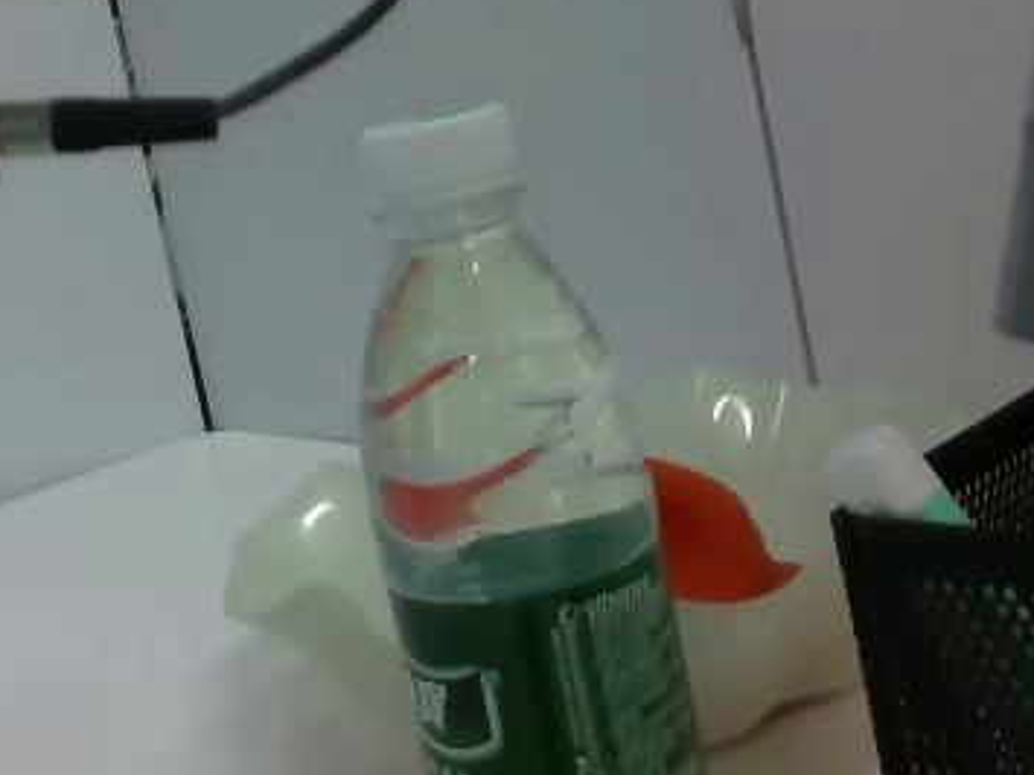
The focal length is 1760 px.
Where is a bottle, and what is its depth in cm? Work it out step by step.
Position in the image: (499, 447)
Edge pixels: (383, 552), (654, 497)
Size in pixels = √((654 - 383)² + (552 - 497)²) = 277 px
True size ≈ 5.7 cm
Distance from the camera = focal length × true size / size in pixels = 1760 × 5.7 / 277 = 36.2 cm
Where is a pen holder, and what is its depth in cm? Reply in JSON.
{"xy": [1032, 639], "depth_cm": 25.6}
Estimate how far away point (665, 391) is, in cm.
59.3
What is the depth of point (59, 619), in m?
0.68
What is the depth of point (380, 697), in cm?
46.4
